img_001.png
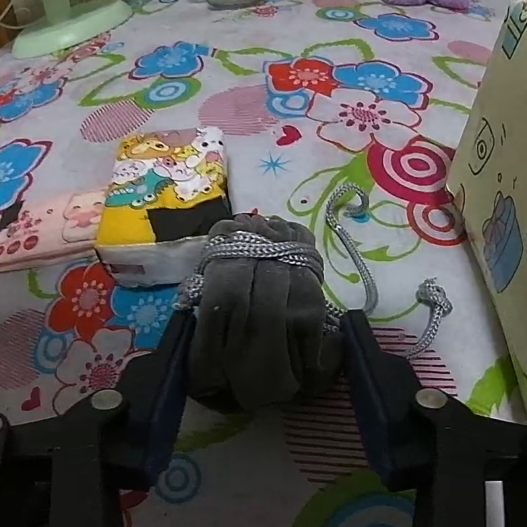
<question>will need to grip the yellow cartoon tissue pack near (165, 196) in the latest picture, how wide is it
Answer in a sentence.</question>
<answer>The width across the yellow cartoon tissue pack near (165, 196) in the latest picture works out to 4.9 cm.</answer>
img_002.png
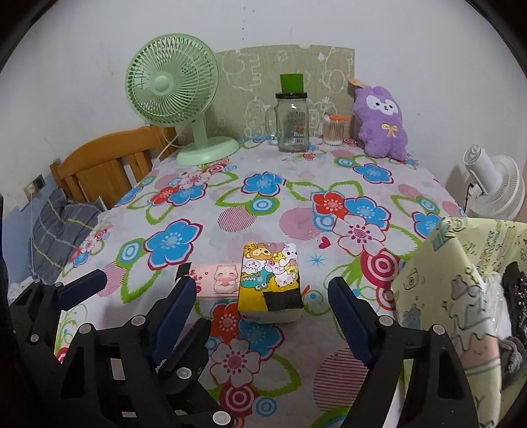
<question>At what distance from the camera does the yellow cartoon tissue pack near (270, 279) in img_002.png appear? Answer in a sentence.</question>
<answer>The distance from the camera to the yellow cartoon tissue pack near (270, 279) in img_002.png comes out to 16.4 cm.</answer>
